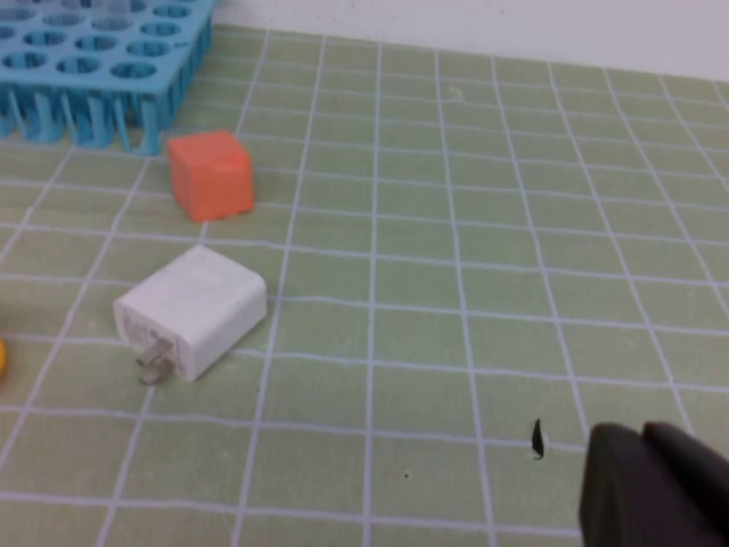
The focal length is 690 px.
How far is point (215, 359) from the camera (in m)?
0.318
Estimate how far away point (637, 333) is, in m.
0.364
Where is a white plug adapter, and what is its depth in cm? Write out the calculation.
Pixel: (190, 311)
Edges: (138, 351), (252, 271)
Apparent span = sqrt((252 - 138)^2 + (351 - 271)^2) = 139 px
Physical span ≈ 6.4 cm
Distance from the camera = focal length * physical span / apparent span = 690 * 6.4 / 139 = 31.8 cm
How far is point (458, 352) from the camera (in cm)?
34.2
